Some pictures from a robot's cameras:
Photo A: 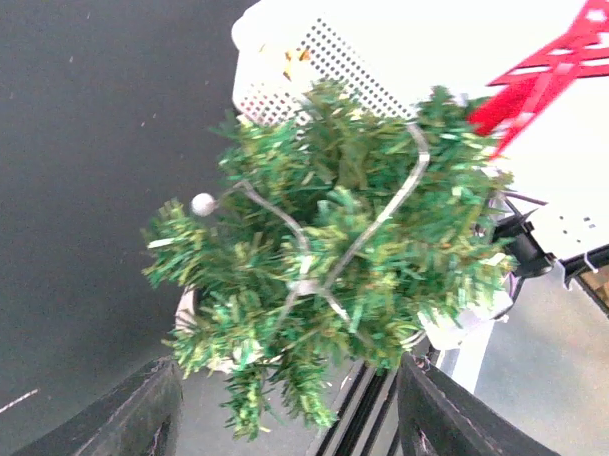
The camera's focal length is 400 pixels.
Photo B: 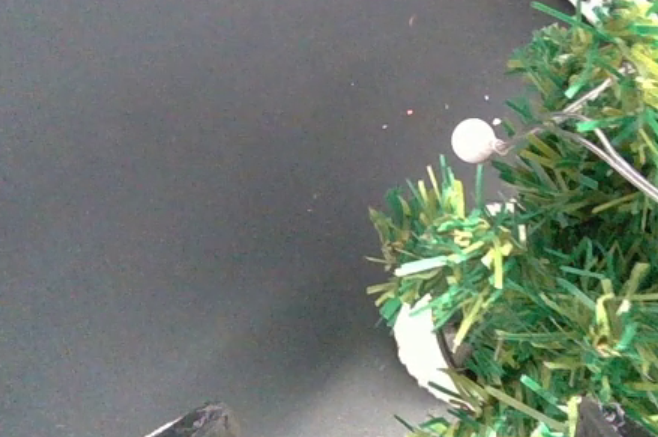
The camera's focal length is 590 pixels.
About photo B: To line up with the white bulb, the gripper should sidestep right.
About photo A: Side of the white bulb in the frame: left.
